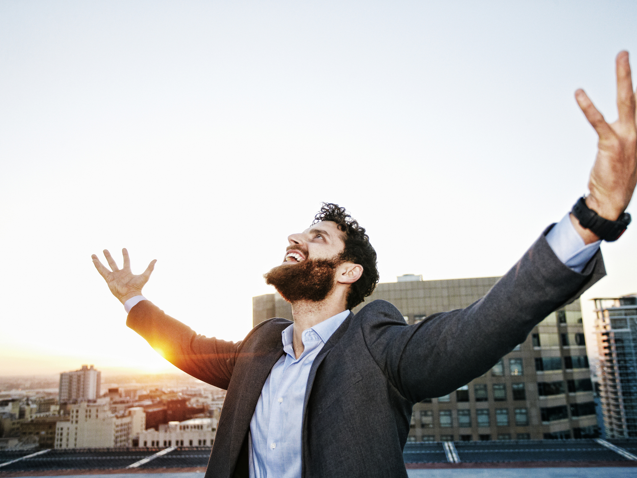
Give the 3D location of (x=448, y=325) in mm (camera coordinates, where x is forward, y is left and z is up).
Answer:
(1238, -428, -284)

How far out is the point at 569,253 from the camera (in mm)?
1004

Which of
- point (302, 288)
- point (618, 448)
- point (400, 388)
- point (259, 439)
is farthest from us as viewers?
point (618, 448)

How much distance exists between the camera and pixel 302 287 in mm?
2282

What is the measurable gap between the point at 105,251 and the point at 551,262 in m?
2.86

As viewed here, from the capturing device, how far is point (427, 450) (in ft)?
62.9

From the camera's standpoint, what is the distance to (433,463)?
13.5 metres

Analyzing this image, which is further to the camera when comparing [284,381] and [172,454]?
[172,454]

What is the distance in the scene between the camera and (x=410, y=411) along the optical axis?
167 centimetres

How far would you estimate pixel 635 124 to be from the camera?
101 centimetres

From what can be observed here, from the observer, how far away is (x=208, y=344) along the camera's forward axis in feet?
8.01

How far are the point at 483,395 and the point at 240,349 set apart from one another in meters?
51.7

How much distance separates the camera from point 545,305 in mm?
1035

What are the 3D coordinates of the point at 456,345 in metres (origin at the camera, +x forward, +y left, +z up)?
(1.17, -0.43, -0.33)

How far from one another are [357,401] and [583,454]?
19.8m

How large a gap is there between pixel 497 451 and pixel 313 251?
862 inches

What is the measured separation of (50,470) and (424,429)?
39.8 metres

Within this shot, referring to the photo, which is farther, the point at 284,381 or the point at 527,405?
the point at 527,405

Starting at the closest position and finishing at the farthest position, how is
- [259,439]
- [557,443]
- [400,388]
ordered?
[400,388] → [259,439] → [557,443]

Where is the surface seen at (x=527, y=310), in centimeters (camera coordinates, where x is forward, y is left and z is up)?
(103, -58, -20)

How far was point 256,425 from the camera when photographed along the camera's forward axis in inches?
76.5

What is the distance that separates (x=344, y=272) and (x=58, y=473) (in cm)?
1708

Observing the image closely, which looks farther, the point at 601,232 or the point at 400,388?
the point at 400,388
